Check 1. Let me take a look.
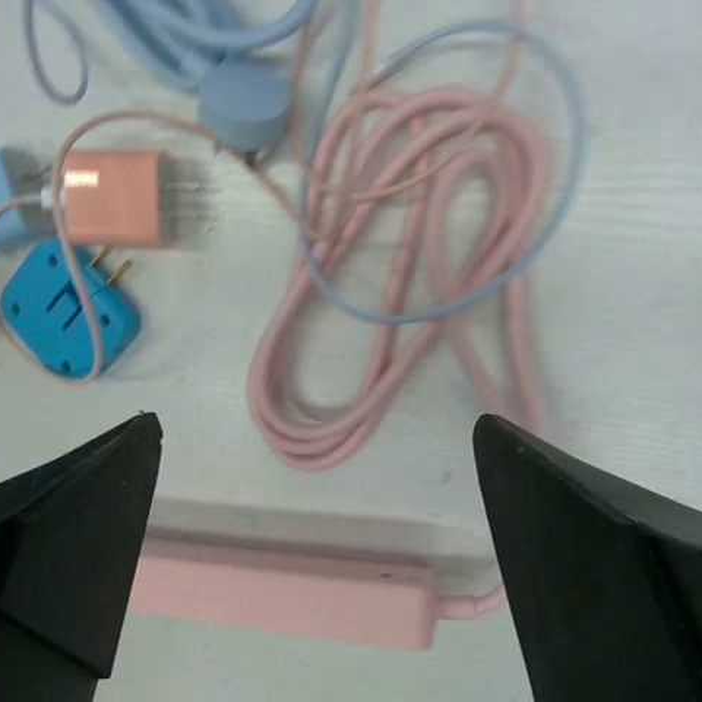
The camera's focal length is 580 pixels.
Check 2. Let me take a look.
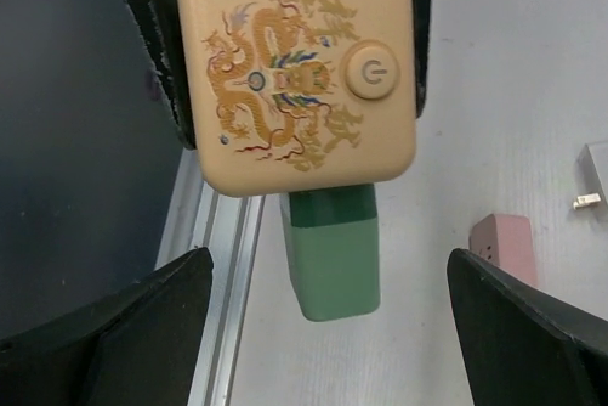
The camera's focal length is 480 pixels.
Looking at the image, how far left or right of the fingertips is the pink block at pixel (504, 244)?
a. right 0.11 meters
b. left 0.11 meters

a.

